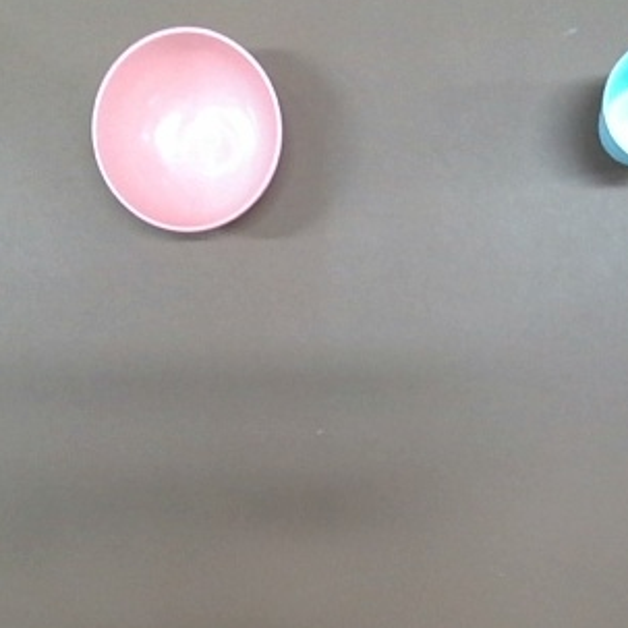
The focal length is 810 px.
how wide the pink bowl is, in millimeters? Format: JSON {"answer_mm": 134}
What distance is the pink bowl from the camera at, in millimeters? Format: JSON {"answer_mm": 595}
